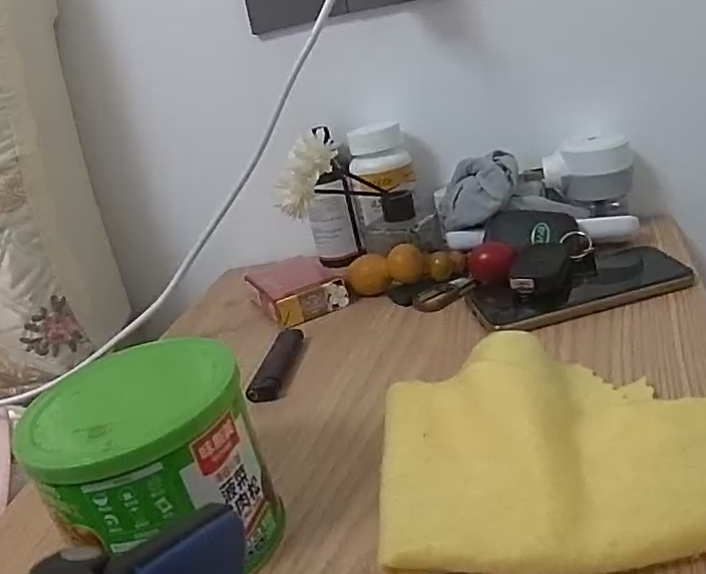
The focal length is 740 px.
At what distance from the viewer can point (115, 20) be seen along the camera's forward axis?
62.4 centimetres

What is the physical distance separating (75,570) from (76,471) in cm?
18.2

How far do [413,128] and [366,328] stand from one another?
0.19m

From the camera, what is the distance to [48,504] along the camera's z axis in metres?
0.27

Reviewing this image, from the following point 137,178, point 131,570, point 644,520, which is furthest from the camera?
point 137,178

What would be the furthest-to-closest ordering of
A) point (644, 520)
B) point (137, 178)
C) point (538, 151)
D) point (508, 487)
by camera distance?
point (137, 178) → point (538, 151) → point (508, 487) → point (644, 520)

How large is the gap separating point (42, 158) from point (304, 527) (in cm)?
43.4

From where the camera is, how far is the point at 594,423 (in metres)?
0.30

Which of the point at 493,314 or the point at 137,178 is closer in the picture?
the point at 493,314

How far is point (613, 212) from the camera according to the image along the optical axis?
544mm

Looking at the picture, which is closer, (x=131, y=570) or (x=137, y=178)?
(x=131, y=570)

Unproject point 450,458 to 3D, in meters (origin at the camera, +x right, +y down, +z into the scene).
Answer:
(0.040, 0.071, 0.306)

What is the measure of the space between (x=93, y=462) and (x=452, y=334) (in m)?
0.26

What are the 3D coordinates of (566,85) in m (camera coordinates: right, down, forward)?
(0.161, -0.158, 0.553)

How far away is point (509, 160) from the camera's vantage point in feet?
1.80

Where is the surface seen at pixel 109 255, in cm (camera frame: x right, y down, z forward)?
(-23.2, -3.2, 69.0)

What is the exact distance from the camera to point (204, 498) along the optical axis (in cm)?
27.0

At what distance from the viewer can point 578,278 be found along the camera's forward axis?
1.540ft

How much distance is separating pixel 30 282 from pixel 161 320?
15.5 cm

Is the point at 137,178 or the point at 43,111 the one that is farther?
the point at 137,178

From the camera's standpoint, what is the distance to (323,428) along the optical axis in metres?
0.38

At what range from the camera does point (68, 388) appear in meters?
0.32
